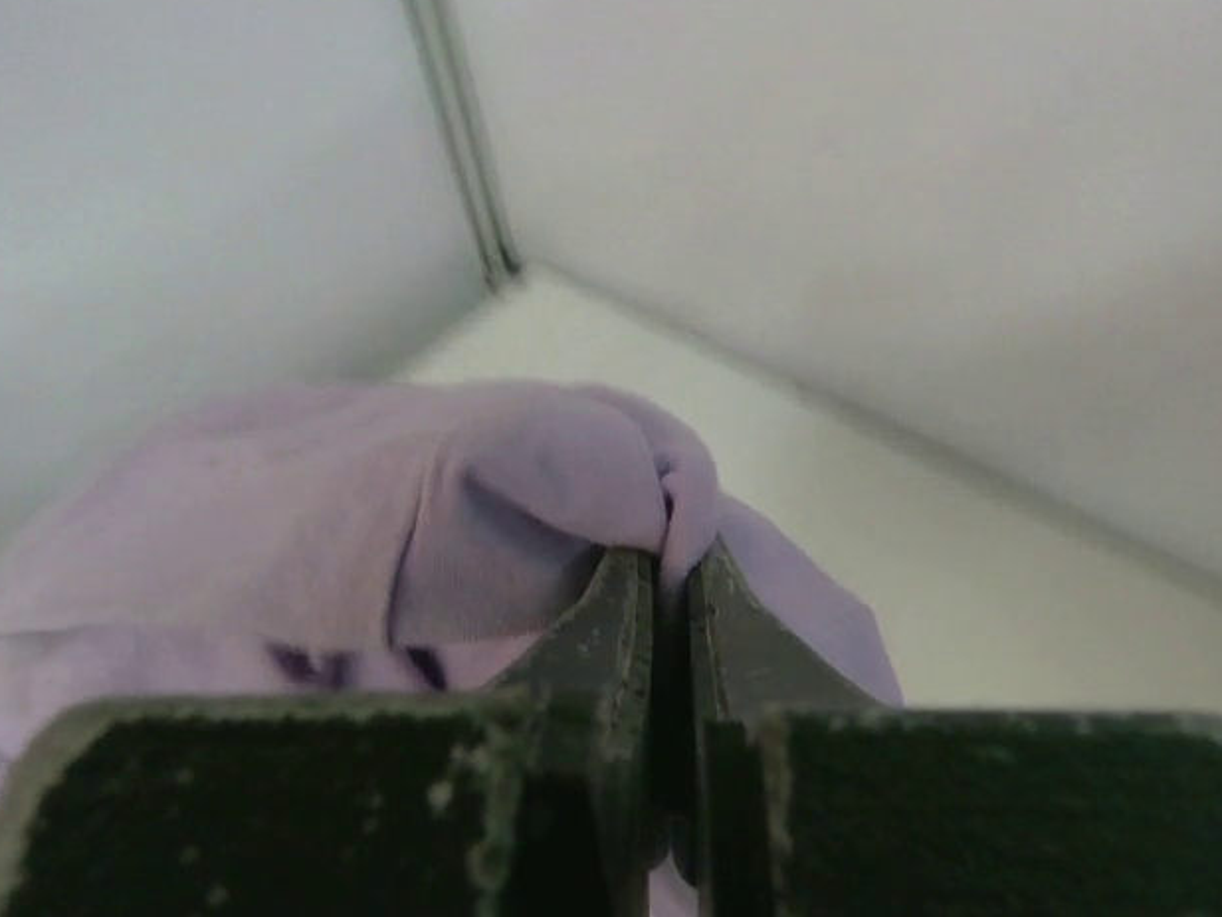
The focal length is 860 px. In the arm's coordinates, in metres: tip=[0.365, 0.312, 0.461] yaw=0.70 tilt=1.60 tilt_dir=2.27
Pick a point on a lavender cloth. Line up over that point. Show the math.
Lavender cloth: at (543, 470)
Going straight down, the gripper lands at: (672, 549)
Offset right in the picture ~ -0.018 m
Offset up in the picture ~ -0.001 m
Picture right, in the arm's axes = (cos(yaw), sin(yaw)) = (cos(0.70), sin(0.70)) = (0.765, 0.644)
Picture up, in the arm's axes = (-sin(yaw), cos(yaw)) = (-0.644, 0.765)
Move = offset right * picture right + offset up * picture up = -0.018 * (0.765, 0.644) + (-0.001) * (-0.644, 0.765) = (-0.013, -0.012) m
Goal = tip + move = (0.365, 0.312) + (-0.013, -0.012) = (0.352, 0.300) m
Distance to move = sqrt((-0.013)**2 + (-0.012)**2) = 0.018 m
Lined up to begin with (within 0.02 m)? 0.018 < 0.02, so yes
